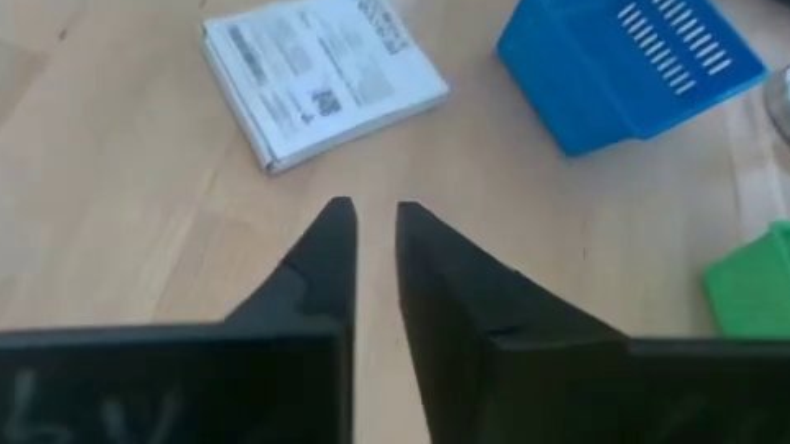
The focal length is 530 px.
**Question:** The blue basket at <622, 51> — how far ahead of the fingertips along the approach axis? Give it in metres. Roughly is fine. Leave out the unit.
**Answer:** 0.30

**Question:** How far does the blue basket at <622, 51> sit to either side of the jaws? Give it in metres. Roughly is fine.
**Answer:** right by 0.21

